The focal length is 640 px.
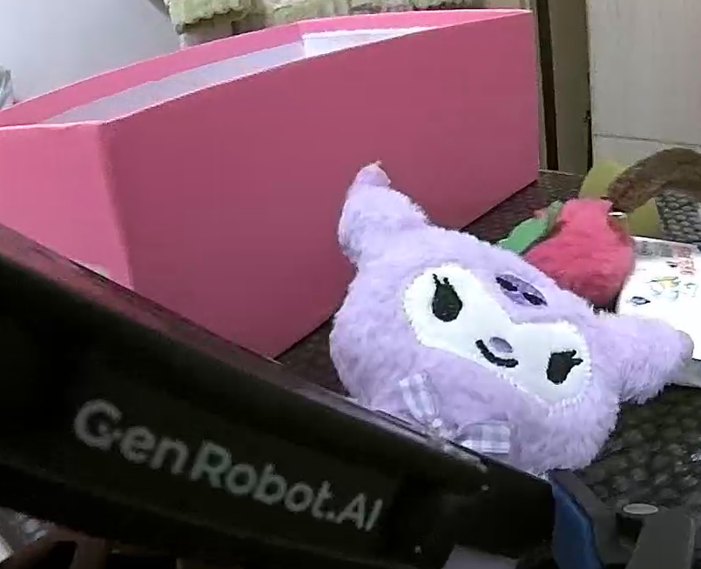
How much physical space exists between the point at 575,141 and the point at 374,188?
101.8cm

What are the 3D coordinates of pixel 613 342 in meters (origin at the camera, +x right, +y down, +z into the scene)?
(0.066, 0.014, 0.154)

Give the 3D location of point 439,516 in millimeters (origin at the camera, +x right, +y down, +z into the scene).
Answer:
(10, 27, 73)

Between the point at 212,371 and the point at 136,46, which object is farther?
the point at 136,46

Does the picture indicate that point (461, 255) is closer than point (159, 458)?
No

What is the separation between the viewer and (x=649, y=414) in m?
0.189

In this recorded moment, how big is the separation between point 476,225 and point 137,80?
23.5 centimetres

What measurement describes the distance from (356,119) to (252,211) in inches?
2.48

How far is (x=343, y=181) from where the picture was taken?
266mm

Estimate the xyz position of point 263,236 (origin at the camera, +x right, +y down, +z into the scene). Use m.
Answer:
(-0.032, -0.018, 0.240)

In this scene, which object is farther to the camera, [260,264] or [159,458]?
[260,264]

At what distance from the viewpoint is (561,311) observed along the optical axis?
15.2 cm

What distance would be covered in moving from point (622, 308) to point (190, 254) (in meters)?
0.150

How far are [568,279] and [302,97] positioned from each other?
0.118 metres

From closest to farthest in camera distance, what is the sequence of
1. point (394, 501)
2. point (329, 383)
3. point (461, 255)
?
point (394, 501), point (461, 255), point (329, 383)

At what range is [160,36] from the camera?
147.4cm

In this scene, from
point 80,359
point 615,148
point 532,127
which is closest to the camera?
point 80,359

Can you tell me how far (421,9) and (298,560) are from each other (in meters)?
1.152

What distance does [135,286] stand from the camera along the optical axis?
7.98 inches

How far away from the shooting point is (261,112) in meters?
0.226

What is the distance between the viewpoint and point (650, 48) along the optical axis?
91.0cm

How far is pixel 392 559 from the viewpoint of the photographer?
72 mm

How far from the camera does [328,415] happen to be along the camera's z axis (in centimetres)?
6.4
